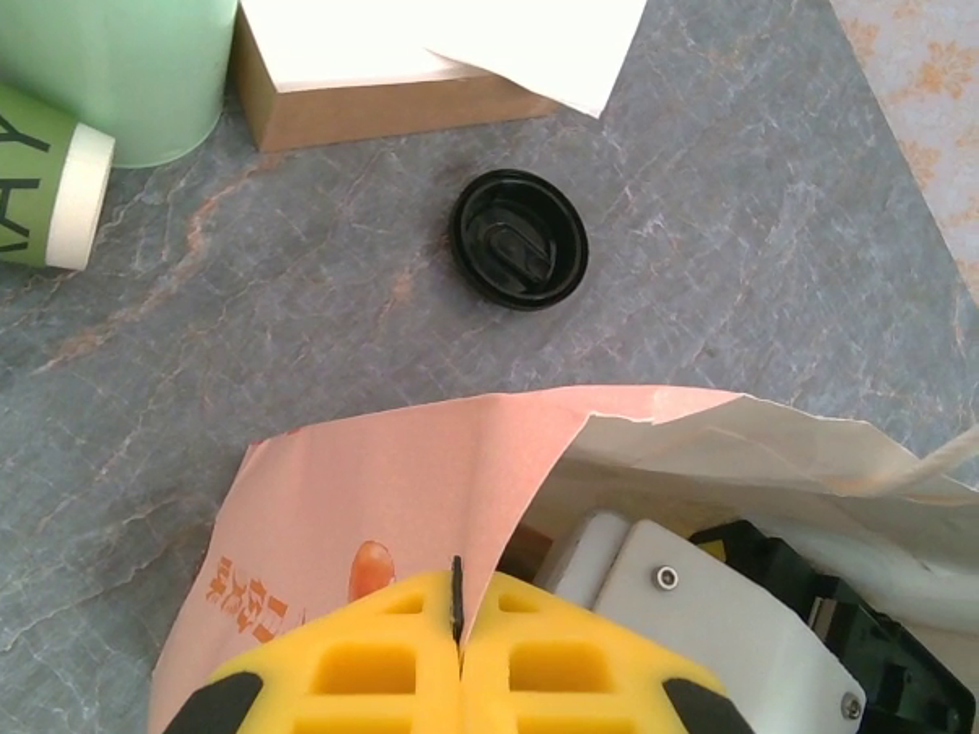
Prompt: Of the lidless dark green cup seen at <25, 171> and the black lid seen at <518, 241>, which is nearer to your fingertips? Use a full sentence.
Response: From the fingertips, the nearer of the lidless dark green cup seen at <25, 171> and the black lid seen at <518, 241> is the lidless dark green cup.

Prompt: Tell me which way, left or right, the TCP should go for the napkin box seen at <406, 91>. Use a full sentence.
Response: From the hand's current position, the napkin box seen at <406, 91> is to the left.

Prompt: In the eye-in-hand camera, how far vertically is the napkin box seen at <406, 91> from the gripper's approach line, in mm? Use a full sentence.
Response: From the hand camera's perspective, the napkin box seen at <406, 91> is offset from the gripper centerline by 57 mm up.

Prompt: Forward distance along the gripper's axis, fingertips to the napkin box seen at <406, 91>, in mm? Use a full sentence.
Response: The remaining forward travel before the fingers are even with the napkin box seen at <406, 91> is 305 mm.

